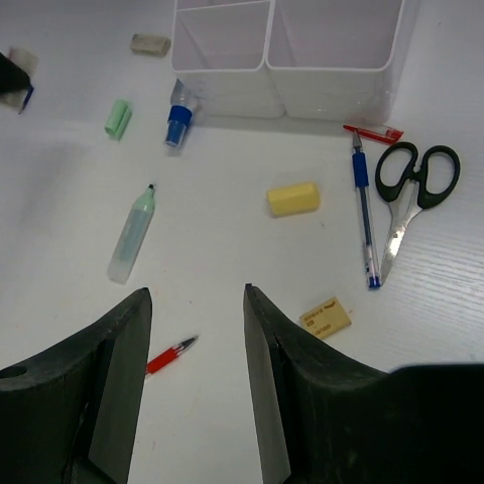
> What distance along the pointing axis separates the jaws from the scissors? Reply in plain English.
13.7 centimeters from the fingertips.
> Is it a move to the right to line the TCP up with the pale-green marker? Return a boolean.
false
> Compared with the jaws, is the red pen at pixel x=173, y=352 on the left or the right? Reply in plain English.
It's left for the red pen at pixel x=173, y=352.
